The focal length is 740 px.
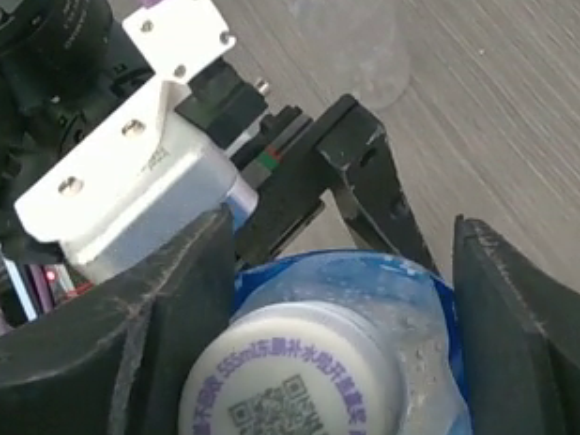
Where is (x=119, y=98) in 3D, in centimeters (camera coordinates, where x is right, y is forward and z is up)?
(-5.9, 25.8, 4.2)

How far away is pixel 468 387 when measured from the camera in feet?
0.42

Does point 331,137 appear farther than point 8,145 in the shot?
No

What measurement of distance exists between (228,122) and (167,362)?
0.09 metres

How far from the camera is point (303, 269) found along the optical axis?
0.471 feet

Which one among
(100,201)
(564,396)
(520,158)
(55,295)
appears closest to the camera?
(564,396)

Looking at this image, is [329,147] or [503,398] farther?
[329,147]

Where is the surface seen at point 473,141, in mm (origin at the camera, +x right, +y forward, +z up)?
(139, 542, 57)

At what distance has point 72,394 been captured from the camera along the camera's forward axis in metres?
0.07

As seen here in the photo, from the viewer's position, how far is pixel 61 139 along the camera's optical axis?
0.26 metres

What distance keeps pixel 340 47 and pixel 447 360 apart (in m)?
0.35

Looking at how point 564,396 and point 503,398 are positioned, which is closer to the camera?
point 564,396

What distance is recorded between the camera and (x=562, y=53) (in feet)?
1.77

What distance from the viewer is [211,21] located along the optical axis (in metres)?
0.17

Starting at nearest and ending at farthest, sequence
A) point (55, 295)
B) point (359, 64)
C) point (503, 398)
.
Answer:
point (503, 398), point (359, 64), point (55, 295)

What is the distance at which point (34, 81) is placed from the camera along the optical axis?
9.22 inches

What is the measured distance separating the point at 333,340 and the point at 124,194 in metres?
0.09

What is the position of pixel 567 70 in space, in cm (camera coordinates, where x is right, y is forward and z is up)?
(21.1, 53.4, 11.1)

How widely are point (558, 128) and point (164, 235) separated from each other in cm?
42.5

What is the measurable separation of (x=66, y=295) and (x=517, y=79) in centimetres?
39.0

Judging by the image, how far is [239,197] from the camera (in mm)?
181

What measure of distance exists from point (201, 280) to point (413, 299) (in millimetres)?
43

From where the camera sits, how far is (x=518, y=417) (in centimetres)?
9.0
